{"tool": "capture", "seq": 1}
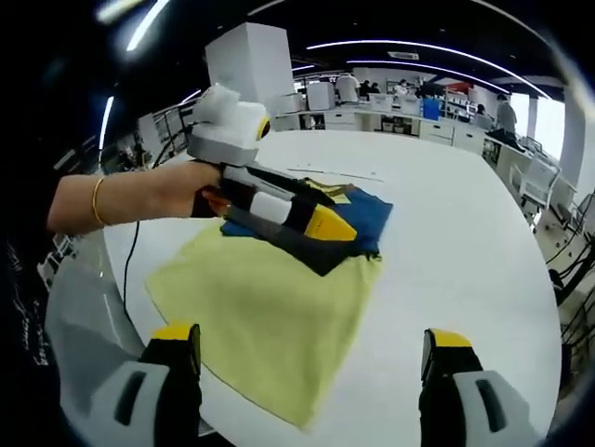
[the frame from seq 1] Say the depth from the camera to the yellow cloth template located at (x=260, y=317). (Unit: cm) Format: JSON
{"value_cm": 22.3}

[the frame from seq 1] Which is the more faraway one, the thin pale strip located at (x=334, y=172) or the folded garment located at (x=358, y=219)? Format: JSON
{"value": "thin pale strip"}

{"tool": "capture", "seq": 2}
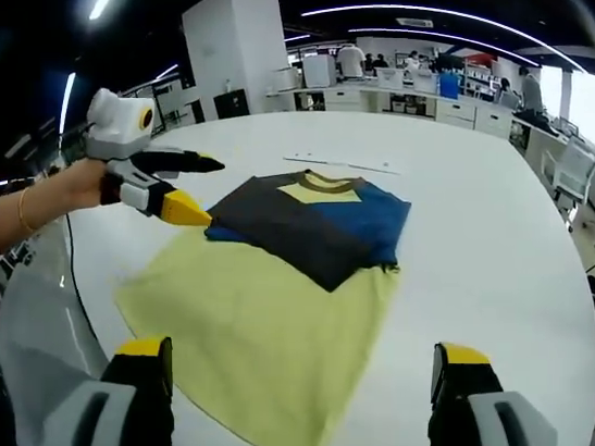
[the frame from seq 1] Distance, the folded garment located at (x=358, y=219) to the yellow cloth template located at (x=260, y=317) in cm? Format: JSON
{"value_cm": 22.5}

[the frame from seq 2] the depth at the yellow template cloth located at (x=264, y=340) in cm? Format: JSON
{"value_cm": 20.9}

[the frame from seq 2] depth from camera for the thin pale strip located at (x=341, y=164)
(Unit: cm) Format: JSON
{"value_cm": 50.6}

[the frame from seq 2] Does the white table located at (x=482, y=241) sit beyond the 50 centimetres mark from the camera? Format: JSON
{"value": false}

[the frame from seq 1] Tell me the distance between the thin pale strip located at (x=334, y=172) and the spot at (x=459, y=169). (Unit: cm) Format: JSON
{"value_cm": 44.9}

